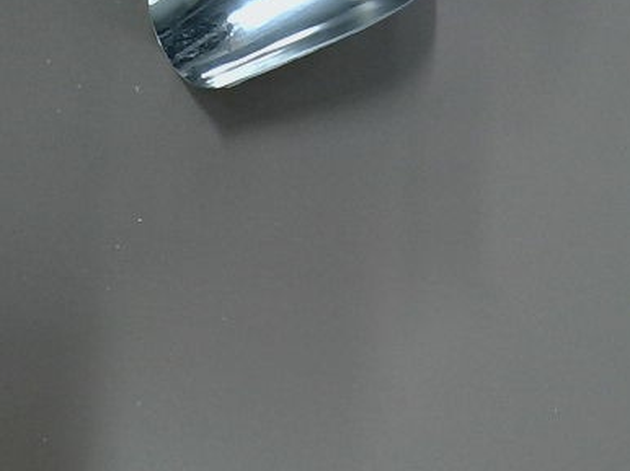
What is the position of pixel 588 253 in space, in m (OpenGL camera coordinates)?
(0.133, -0.009, -0.378)

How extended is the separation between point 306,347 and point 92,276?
0.11 metres

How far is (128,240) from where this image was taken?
1.162ft

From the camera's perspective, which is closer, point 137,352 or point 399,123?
point 137,352

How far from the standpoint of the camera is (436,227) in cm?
37.1

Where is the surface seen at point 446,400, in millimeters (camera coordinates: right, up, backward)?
(63, -79, -364)

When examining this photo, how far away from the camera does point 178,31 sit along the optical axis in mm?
355

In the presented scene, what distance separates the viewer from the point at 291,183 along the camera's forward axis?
36.5cm

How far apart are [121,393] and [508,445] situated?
0.614ft

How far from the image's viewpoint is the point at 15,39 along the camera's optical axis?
357 mm

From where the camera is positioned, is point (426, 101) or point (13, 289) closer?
point (13, 289)

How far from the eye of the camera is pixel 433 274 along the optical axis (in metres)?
0.37

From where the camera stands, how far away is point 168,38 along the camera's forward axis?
0.36 meters

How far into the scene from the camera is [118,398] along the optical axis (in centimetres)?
34.7

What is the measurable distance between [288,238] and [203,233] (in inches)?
1.60

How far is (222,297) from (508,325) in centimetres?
13.9

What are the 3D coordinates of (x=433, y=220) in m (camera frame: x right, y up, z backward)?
(0.057, 0.007, -0.371)

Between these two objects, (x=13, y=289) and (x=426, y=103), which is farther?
(x=426, y=103)

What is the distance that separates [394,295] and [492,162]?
0.08m

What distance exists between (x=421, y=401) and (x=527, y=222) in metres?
0.10

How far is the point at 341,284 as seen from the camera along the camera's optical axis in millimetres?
363
